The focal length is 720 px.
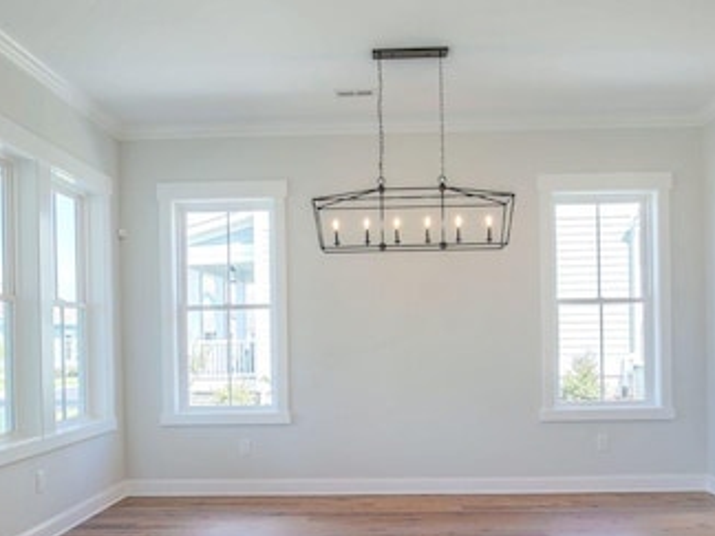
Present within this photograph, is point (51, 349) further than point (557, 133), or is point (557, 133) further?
point (557, 133)

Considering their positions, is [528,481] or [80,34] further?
[528,481]

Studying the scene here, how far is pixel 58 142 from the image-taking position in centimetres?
471

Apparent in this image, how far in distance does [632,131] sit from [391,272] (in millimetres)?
2130

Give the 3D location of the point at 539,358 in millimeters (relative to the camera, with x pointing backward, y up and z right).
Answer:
(-5437, -707, 1401)

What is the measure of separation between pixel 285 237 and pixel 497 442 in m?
2.28

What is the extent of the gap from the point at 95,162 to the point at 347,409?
2.59 metres

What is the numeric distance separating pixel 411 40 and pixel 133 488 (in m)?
3.87

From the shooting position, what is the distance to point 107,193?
5.44m

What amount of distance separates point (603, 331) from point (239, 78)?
3.29 meters

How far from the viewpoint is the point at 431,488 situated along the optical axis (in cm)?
538

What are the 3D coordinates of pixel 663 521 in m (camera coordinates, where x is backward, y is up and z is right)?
(-4.44, -1.64, 1.98)

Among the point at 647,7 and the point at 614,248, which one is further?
the point at 614,248

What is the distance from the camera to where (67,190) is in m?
5.10

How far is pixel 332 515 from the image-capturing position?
4770 millimetres

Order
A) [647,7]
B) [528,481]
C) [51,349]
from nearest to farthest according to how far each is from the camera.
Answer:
[647,7]
[51,349]
[528,481]

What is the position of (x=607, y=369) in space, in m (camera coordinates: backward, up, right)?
(-5.55, -0.81, 1.97)

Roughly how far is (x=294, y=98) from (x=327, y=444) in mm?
2568

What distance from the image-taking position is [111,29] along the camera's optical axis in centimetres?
402

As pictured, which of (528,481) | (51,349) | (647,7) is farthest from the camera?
(528,481)

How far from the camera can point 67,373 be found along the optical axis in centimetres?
494

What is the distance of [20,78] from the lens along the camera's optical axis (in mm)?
4293

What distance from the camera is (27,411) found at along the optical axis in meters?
4.20
